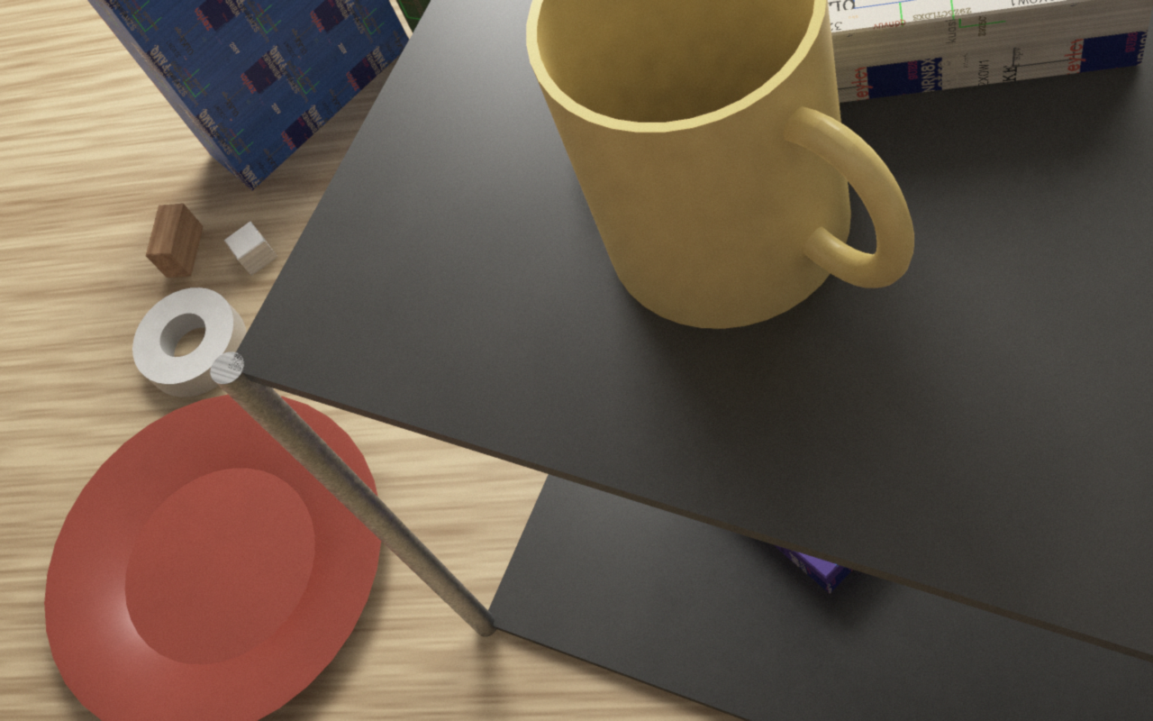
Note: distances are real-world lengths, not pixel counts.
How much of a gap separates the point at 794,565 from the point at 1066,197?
0.325 metres

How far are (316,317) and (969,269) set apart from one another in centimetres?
22.1

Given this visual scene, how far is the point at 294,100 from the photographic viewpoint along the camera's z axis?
0.905 m

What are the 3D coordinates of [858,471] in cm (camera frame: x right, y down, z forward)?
(8.4, 3.3, 39.7)

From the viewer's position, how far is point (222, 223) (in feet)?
3.012

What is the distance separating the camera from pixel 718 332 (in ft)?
1.411

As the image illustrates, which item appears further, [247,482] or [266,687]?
[247,482]

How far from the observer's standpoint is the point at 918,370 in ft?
1.336

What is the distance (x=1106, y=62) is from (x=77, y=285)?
71.1 cm

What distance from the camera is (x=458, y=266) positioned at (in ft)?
1.531

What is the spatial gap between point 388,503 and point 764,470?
16.52 inches

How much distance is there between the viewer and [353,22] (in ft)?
2.963

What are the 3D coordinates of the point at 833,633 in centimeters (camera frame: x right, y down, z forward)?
(13.1, 13.9, 68.2)

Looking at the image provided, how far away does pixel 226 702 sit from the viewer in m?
0.738

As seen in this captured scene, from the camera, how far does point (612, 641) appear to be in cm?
70.8

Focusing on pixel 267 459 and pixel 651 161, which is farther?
pixel 267 459

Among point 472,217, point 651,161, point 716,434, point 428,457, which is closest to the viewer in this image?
point 651,161

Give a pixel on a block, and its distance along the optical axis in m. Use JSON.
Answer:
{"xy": [174, 241], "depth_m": 0.883}
